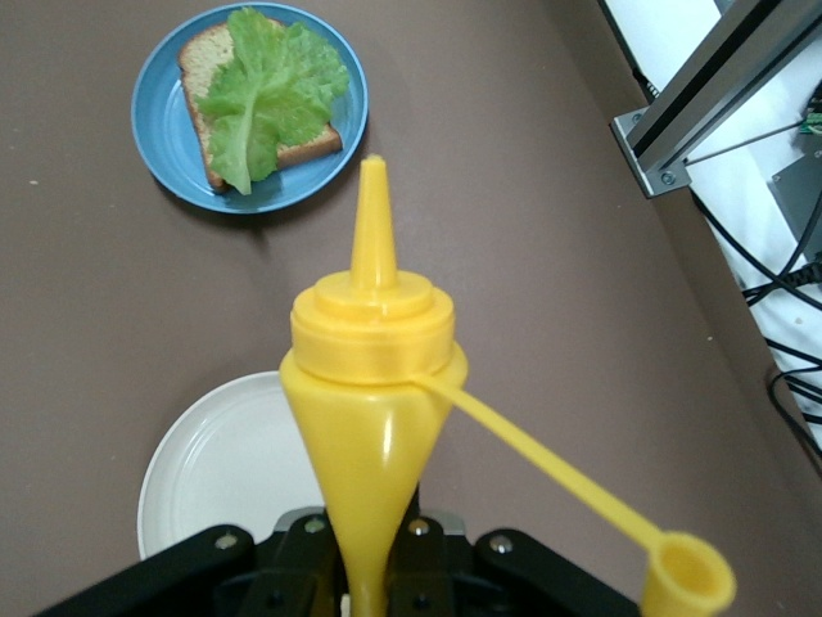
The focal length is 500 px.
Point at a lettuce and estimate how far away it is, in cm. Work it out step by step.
Location: (270, 97)
Opposite edges: (210, 85), (323, 128)
Size in pixels = sqrt((323 - 210)^2 + (128 - 85)^2) = 121 px
True size: about 10.0 cm
Depth = focal length * true size / size in pixels = 500 * 10.0 / 121 = 41.3 cm
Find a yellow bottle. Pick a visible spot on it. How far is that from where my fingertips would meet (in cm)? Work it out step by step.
Where the fingertips would meet: pixel (381, 491), depth: about 16.4 cm
Yellow bottle: pixel (373, 327), depth: about 11.2 cm
Forward = object depth - fingertip depth = 11.2 - 16.4 = -5.2 cm
Right of the fingertips: about 0.2 cm
Down from the fingertips: about -5.6 cm
Distance = sqrt(forward^2 + right^2 + down^2) = sqrt((-5.2)^2 + 0.2^2 + (-5.6)^2) = 7.6 cm
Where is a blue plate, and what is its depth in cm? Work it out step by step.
Location: (161, 122)
Opposite edges: (131, 107), (366, 107)
Size in pixels = 366 - 131 = 235 px
True size: about 20.1 cm
Depth = focal length * true size / size in pixels = 500 * 20.1 / 235 = 42.8 cm
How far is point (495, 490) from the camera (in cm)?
38.3
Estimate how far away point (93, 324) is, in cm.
40.6
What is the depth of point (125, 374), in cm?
39.8
